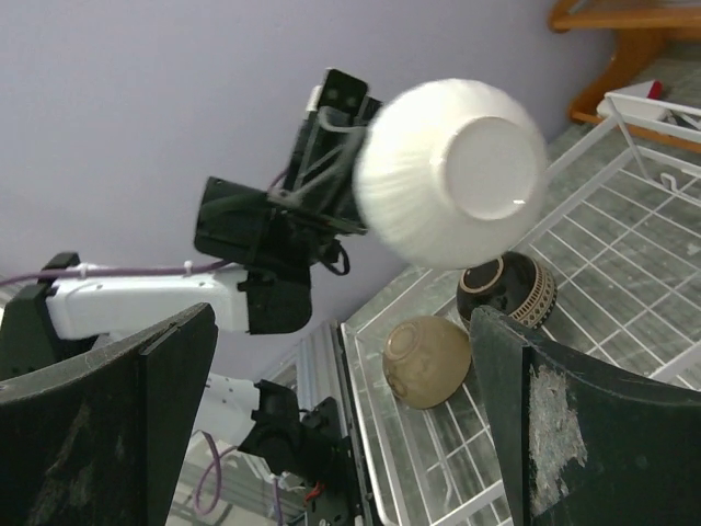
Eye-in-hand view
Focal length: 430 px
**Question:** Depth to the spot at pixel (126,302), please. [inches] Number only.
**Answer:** 15.7

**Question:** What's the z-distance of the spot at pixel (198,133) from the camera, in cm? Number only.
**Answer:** 64.3

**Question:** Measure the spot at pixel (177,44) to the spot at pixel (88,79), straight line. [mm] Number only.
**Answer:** 135

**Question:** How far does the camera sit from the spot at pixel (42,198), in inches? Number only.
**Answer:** 25.9

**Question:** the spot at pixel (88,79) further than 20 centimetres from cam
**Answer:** yes

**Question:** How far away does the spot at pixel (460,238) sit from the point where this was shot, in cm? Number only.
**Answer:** 23.6

